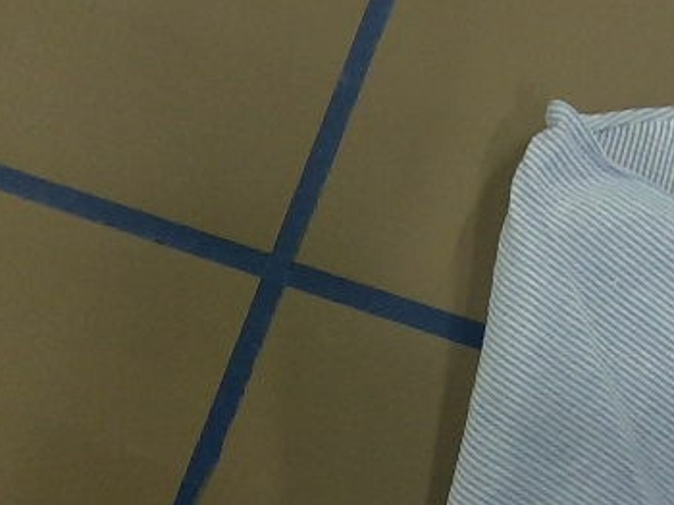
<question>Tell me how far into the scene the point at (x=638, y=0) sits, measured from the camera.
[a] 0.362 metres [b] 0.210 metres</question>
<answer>[a] 0.362 metres</answer>
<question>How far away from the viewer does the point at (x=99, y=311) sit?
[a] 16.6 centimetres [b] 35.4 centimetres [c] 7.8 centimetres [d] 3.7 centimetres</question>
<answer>[b] 35.4 centimetres</answer>
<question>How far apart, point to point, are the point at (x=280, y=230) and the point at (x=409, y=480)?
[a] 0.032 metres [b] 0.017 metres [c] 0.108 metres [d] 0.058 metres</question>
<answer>[c] 0.108 metres</answer>
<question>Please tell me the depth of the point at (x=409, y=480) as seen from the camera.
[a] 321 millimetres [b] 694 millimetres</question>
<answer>[a] 321 millimetres</answer>
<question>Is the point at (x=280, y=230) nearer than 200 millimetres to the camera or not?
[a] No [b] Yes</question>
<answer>[a] No</answer>
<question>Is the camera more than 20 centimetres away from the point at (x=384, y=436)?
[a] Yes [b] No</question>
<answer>[a] Yes</answer>
